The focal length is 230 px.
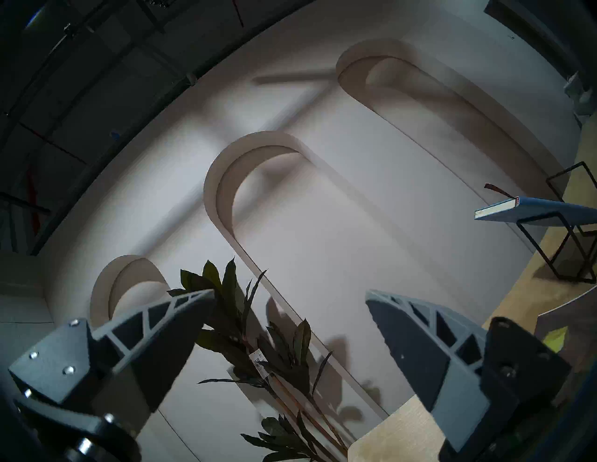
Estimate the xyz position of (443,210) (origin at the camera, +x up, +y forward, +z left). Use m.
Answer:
(0.107, 1.244, -0.874)

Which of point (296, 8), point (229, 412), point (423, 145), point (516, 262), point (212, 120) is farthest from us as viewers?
point (296, 8)

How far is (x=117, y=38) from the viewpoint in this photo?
214.0cm

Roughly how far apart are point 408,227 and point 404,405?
103.7 centimetres

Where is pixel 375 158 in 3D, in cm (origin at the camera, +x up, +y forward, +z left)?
(44.4, 138.2, -51.7)

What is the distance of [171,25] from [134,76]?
0.83m

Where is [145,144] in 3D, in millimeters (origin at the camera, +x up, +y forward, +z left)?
(703, 1731, 1214)

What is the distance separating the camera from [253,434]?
1.25 metres

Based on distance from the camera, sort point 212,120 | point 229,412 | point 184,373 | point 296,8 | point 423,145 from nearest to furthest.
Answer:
point 229,412, point 184,373, point 423,145, point 212,120, point 296,8

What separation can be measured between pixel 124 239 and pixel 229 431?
1534mm

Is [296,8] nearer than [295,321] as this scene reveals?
No

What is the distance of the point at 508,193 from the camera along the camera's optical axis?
1364mm

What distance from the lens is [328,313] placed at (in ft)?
4.61

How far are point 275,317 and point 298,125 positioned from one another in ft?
4.09

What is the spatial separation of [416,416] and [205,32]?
4.32 m

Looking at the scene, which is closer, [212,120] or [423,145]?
[423,145]

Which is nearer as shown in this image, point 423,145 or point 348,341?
point 348,341

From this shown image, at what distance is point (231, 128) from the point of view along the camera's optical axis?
1613 mm

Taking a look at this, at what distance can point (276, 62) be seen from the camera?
66.99 inches

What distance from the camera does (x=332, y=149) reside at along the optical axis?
1444mm

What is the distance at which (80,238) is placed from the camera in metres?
1.65

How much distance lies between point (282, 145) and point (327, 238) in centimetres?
77.9

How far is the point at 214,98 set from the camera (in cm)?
171.6
